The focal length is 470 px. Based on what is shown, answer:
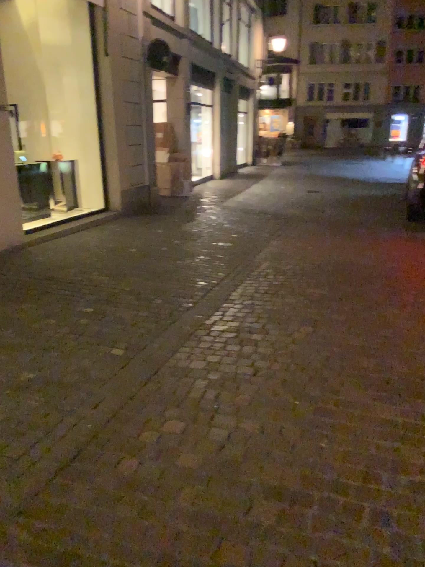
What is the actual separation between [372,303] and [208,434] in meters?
2.34

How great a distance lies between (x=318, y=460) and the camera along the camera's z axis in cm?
211

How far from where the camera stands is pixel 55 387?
9.28 ft

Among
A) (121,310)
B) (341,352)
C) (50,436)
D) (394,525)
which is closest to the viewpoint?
(394,525)

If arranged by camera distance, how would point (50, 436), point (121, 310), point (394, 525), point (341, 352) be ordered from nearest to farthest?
point (394, 525) → point (50, 436) → point (341, 352) → point (121, 310)

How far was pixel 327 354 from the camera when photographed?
3.15 m

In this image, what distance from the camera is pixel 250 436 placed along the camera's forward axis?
2307 mm

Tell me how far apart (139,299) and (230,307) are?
0.87 metres

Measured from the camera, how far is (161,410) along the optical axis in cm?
258

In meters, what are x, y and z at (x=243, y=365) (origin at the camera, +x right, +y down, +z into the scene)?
(0.21, 0.57, 3.05)

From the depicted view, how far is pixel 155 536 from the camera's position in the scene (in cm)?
173

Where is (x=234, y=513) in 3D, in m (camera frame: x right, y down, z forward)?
(0.09, 0.92, 1.82)

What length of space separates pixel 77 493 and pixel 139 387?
2.97ft

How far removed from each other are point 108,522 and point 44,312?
2.49 m

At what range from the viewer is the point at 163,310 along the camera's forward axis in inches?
161

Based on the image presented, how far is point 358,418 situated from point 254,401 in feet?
1.83

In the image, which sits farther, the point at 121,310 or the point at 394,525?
the point at 121,310

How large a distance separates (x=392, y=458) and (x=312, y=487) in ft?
1.43

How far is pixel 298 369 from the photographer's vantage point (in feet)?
9.68

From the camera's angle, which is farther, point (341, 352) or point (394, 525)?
point (341, 352)

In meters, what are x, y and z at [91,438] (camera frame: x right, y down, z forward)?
(-0.61, 0.81, 2.35)

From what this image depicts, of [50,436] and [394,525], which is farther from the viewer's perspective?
[50,436]

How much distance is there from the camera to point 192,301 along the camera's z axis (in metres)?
4.28
